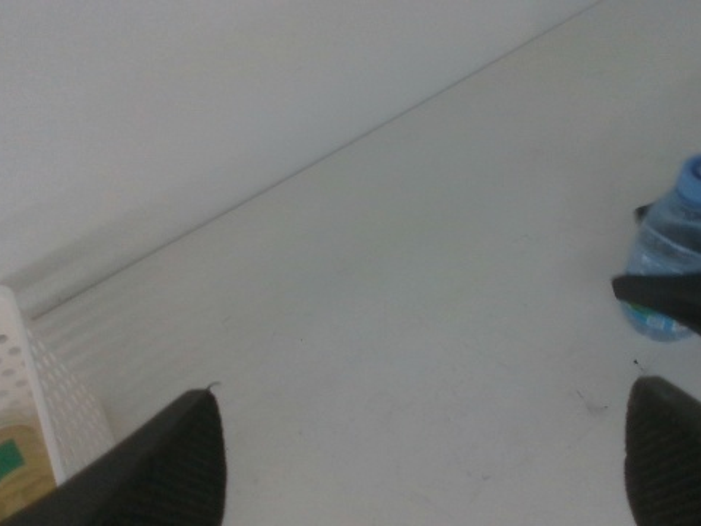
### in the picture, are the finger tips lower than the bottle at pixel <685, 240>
Yes.

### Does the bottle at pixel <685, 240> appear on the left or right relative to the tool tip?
Right!

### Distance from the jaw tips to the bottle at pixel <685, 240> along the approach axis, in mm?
Still 310 mm.

